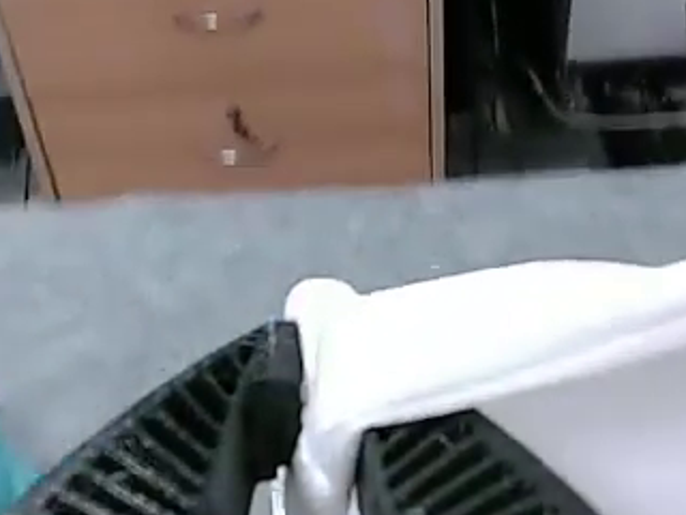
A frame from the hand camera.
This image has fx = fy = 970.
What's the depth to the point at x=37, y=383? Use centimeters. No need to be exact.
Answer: Approximately 42 centimeters.
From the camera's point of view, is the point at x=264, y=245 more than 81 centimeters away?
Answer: no
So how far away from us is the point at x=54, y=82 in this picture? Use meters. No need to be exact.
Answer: Its depth is about 1.06 meters.
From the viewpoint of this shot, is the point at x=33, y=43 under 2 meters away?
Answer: yes
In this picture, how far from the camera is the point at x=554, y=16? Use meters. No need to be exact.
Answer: I'd say 1.35 meters.
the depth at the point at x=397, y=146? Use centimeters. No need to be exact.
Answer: Around 112 centimeters.
